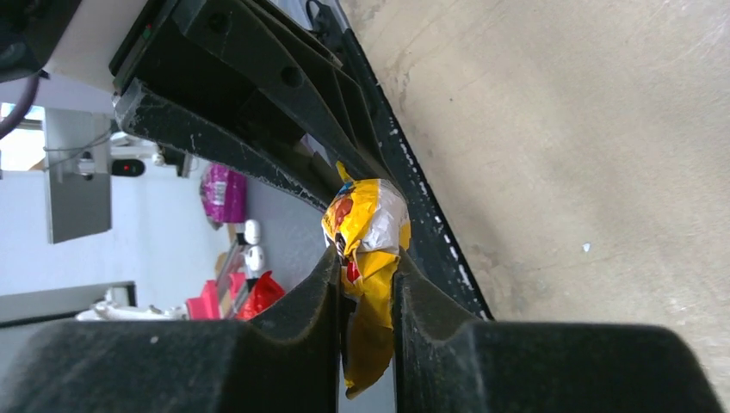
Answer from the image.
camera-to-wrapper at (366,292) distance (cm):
11.7
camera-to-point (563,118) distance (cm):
25.1
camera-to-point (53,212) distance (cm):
105.3
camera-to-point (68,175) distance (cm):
104.1
